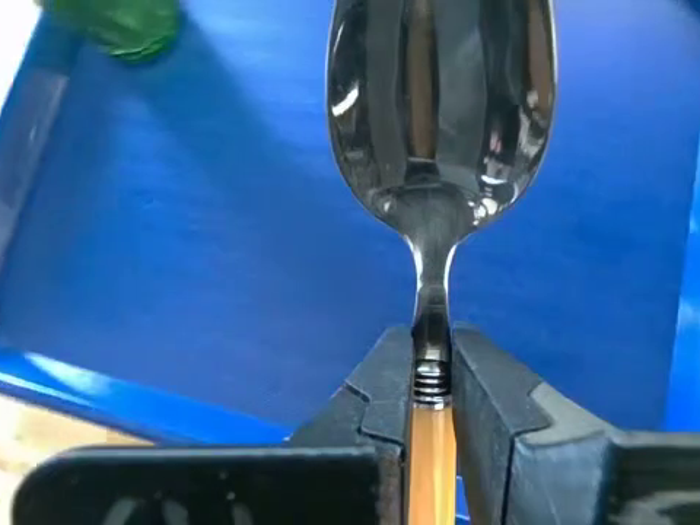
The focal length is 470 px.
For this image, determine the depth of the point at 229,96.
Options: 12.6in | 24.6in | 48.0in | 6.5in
12.6in
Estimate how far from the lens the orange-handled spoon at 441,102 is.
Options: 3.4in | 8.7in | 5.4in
3.4in
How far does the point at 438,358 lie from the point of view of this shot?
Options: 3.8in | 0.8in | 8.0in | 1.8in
3.8in
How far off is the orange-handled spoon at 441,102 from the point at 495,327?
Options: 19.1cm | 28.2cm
19.1cm
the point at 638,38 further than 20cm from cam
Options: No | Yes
Yes
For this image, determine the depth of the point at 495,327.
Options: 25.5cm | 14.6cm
25.5cm
